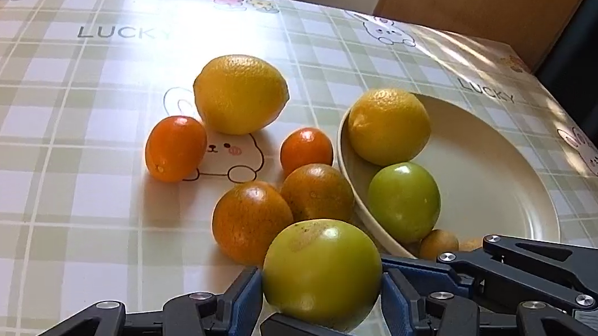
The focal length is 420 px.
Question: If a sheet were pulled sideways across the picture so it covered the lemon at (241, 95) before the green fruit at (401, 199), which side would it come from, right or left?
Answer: left

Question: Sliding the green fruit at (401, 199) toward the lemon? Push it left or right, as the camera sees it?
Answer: left

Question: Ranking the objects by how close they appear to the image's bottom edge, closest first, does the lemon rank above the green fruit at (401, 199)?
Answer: no

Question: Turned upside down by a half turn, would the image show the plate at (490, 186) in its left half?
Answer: yes

